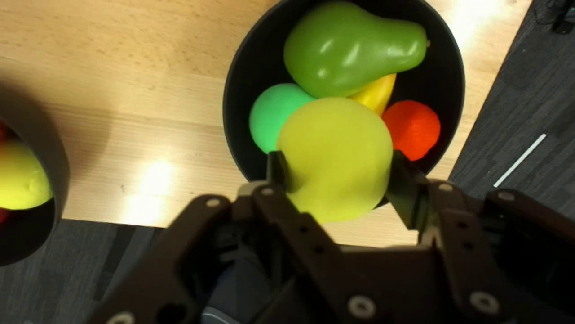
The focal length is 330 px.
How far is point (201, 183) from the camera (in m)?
0.328
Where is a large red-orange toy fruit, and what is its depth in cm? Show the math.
Location: (410, 118)
Endpoints: (403, 100), (424, 155)
Span in the image = sqrt((424 - 403)^2 + (155 - 100)^2) = 59 px
Physical span ≈ 4.6 cm
Depth = focal length * physical span / span in the image = 330 * 4.6 / 59 = 25.7 cm
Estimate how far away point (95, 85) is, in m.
0.275
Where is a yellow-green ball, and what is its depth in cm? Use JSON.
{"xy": [24, 186], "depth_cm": 28.0}
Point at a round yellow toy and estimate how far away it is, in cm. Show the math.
Location: (334, 144)
Endpoints: (288, 171), (391, 145)
Span in the image = sqrt((391 - 288)^2 + (171 - 145)^2) = 106 px
Physical span ≈ 5.0 cm
Depth = focal length * physical span / span in the image = 330 * 5.0 / 106 = 15.6 cm
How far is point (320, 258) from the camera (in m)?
0.081
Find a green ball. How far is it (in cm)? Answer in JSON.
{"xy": [284, 97], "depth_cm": 24.3}
